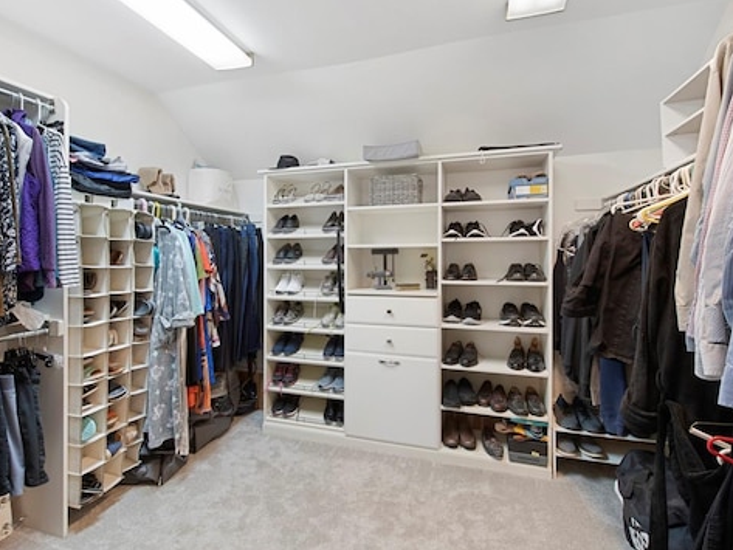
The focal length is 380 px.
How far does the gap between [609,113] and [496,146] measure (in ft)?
2.22

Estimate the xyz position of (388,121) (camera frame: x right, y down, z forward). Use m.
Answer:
(0.15, -1.11, 2.78)

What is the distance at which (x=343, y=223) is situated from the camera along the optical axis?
283 centimetres

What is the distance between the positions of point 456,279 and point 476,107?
116 cm

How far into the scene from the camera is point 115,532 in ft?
5.58

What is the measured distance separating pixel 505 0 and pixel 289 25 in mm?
1111

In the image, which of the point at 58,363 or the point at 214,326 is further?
the point at 214,326

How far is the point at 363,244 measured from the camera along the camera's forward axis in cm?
293

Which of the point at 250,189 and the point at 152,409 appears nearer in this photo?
the point at 152,409

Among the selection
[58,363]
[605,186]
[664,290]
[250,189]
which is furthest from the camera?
[250,189]

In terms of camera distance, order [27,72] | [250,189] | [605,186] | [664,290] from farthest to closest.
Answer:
[250,189] > [605,186] > [27,72] > [664,290]

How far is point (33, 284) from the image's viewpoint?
1424 mm

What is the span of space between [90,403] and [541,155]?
288cm

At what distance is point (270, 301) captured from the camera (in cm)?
295

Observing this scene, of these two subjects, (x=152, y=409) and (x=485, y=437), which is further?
(x=485, y=437)

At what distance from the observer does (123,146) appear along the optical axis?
2639 millimetres

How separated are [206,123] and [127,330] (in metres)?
1.84

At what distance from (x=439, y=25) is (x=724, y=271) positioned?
6.37ft

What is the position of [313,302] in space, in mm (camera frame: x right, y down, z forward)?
(-441, 229, 3121)

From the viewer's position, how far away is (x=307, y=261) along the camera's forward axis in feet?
9.72

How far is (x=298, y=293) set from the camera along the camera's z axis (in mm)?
2869

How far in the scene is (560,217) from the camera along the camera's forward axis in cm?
277

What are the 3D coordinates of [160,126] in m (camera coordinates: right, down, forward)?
(-1.64, -1.18, 2.95)
